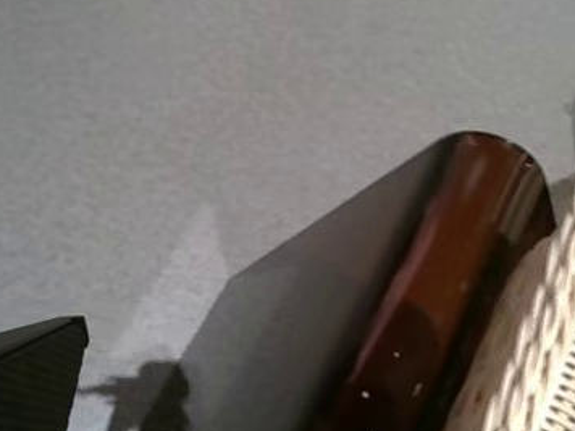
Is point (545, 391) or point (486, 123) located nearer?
point (545, 391)

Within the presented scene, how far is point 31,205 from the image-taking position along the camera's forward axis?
1.911ft

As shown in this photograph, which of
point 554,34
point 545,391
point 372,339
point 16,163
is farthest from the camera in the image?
point 554,34

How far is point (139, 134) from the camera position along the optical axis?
0.634m

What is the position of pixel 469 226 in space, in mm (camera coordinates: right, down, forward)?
(72, 5, 251)

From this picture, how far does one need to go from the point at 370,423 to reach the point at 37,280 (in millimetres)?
427

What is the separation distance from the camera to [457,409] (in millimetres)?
209

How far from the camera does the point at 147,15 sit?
688mm

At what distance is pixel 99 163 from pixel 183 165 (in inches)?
3.16

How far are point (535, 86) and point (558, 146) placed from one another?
8.0 centimetres

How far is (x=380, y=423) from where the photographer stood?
0.213 m

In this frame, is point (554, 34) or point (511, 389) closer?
point (511, 389)

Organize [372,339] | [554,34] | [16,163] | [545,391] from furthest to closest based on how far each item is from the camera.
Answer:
[554,34], [16,163], [372,339], [545,391]

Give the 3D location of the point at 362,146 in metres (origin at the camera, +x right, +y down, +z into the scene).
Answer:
(0.080, -0.073, 0.681)

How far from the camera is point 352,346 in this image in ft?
0.774

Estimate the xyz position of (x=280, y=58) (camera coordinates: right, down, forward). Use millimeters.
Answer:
(-7, -169, 703)

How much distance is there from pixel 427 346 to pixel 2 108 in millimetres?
526

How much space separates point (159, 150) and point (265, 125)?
4.51 inches

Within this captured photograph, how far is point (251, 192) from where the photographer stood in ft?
2.088

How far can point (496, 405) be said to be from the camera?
0.171 meters

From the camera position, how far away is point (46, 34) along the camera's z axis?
0.653 meters

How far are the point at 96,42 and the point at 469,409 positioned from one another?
1.912ft
